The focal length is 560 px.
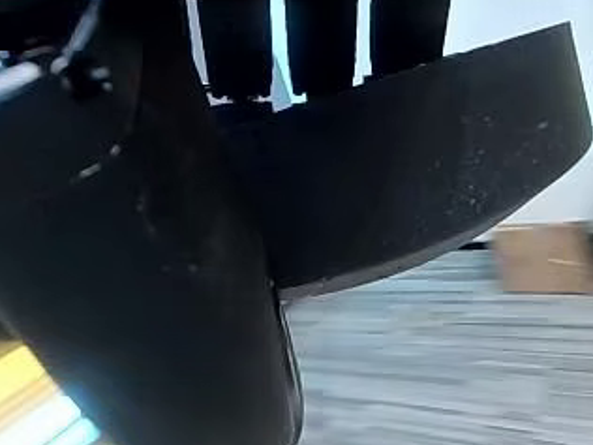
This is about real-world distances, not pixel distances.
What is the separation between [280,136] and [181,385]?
0.118 ft

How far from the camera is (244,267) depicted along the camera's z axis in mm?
69

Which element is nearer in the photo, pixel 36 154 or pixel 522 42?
pixel 36 154

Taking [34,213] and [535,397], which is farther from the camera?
[535,397]

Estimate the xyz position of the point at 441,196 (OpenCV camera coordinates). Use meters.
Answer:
(0.022, -0.004, 0.085)

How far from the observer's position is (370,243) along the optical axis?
0.08m

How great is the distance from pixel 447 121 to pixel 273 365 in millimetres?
44

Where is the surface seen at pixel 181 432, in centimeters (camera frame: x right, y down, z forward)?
(-1.5, 2.7, 7.3)

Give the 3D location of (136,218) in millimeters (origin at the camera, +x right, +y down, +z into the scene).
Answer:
(-17, 0, 59)

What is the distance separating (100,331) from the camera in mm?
64

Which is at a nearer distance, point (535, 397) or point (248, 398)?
point (248, 398)

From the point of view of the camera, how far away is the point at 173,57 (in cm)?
6.1

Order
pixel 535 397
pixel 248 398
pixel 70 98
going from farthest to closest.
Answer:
pixel 535 397
pixel 248 398
pixel 70 98

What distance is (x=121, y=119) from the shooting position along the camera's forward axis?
0.181ft

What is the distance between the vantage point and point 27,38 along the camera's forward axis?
0.06 m

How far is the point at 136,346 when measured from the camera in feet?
0.22

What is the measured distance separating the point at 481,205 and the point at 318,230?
0.03 m

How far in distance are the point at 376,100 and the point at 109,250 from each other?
4.6cm

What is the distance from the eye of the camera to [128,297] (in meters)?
0.06

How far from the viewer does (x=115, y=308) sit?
63 millimetres

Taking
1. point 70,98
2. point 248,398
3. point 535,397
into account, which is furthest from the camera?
point 535,397

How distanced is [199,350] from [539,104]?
6.6 centimetres

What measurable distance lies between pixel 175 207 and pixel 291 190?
2.3 cm
